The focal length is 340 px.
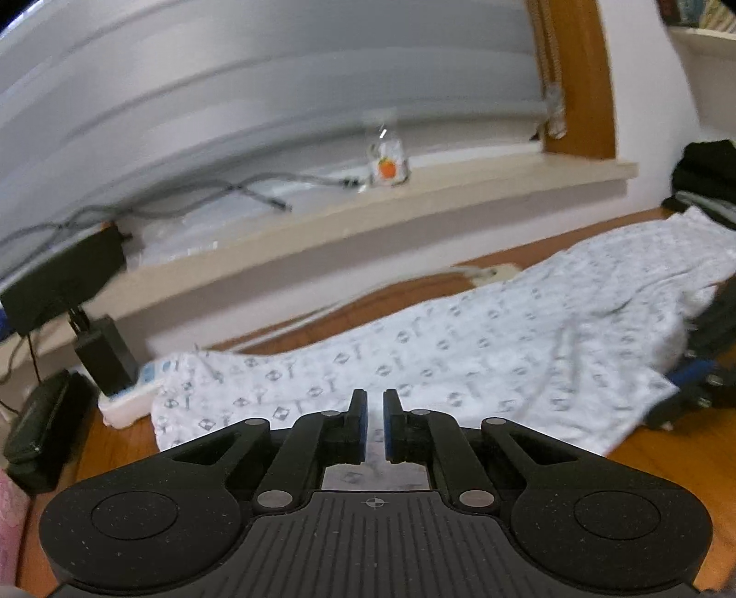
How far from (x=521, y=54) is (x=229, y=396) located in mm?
595

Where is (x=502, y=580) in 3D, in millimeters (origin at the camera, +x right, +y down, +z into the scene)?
(18, 39, 37)

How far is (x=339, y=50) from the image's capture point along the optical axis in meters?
0.322

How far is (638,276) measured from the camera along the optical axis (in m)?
0.322

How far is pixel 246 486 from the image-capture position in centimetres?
6.8

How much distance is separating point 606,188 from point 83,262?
29.14 inches

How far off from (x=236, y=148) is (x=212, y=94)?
7.3 centimetres

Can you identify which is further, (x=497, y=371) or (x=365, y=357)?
(x=365, y=357)

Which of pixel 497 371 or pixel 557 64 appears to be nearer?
pixel 497 371

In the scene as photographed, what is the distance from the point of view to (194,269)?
0.281 m

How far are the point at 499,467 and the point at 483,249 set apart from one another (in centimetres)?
39.6

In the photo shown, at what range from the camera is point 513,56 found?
1.283 feet

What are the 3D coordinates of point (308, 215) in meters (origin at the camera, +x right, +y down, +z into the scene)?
(-0.063, -0.090, 0.314)

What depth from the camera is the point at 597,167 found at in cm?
40.0

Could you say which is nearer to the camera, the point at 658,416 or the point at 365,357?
the point at 658,416

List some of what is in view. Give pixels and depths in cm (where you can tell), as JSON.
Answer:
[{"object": "white patterned garment", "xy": [506, 349], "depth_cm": 25.7}, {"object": "pale window sill", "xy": [414, 202]}]

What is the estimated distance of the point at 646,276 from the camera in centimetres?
31.4

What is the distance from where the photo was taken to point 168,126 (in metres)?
0.294
